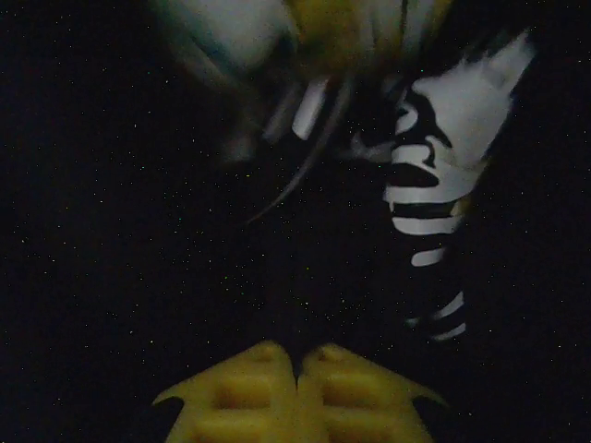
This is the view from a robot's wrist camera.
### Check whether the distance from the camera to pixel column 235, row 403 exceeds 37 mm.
Yes.

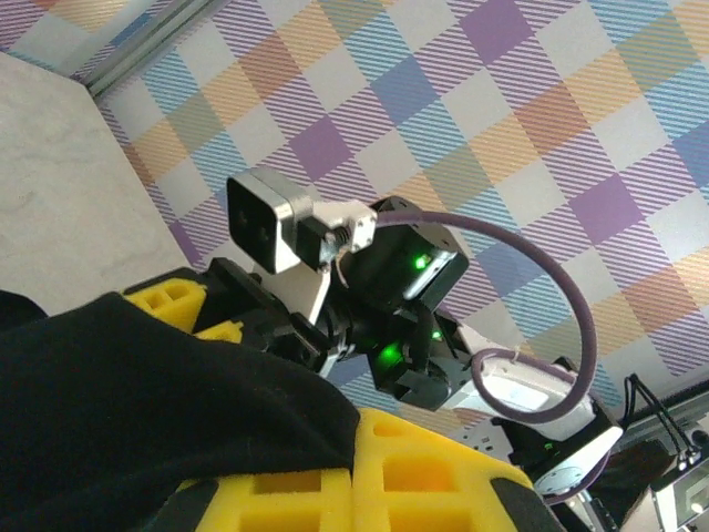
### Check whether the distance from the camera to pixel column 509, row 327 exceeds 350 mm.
Yes.

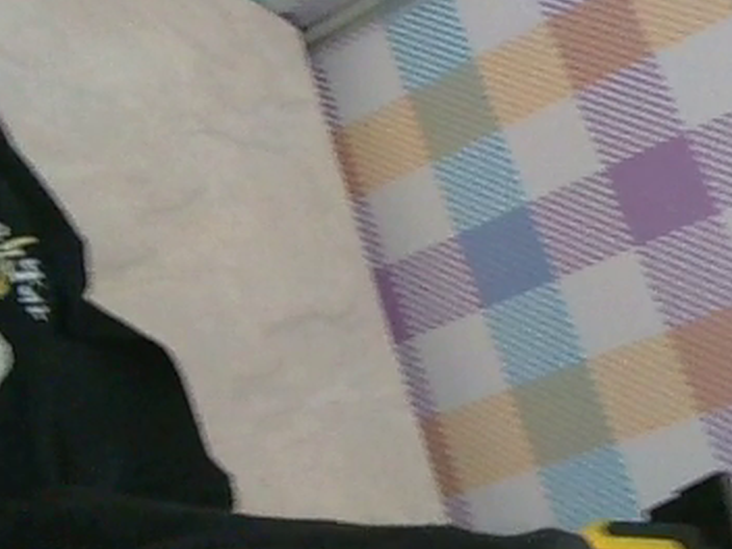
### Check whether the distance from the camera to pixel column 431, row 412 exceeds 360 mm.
Yes.

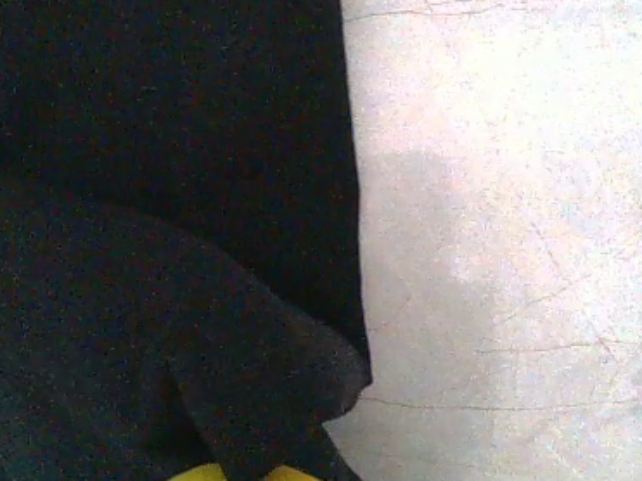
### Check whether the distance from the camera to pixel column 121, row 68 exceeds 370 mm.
No.

